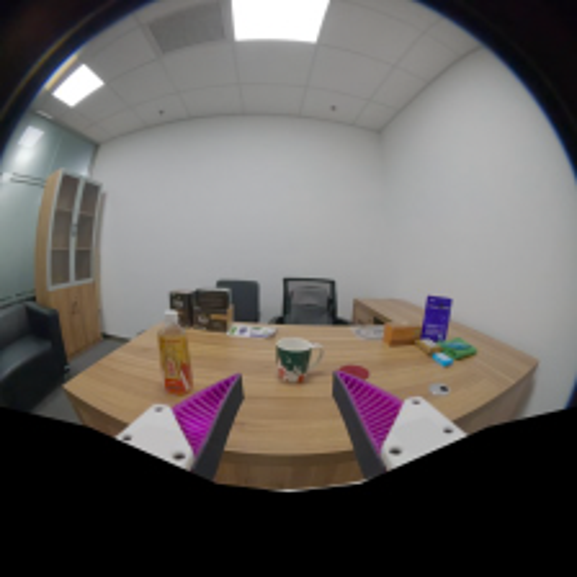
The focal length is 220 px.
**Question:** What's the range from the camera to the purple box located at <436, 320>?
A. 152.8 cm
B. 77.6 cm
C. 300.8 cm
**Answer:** B. 77.6 cm

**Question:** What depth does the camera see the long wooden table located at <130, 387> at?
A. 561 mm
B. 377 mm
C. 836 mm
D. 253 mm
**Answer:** B. 377 mm

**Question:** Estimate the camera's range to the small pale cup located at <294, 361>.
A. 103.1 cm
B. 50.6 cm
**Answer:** B. 50.6 cm

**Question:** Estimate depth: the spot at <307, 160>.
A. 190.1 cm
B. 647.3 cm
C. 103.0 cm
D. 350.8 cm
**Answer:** A. 190.1 cm

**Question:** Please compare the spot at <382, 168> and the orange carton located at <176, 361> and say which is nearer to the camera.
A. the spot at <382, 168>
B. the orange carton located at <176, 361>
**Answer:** B. the orange carton located at <176, 361>

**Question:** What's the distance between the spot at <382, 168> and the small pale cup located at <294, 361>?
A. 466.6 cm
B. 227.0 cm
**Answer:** B. 227.0 cm

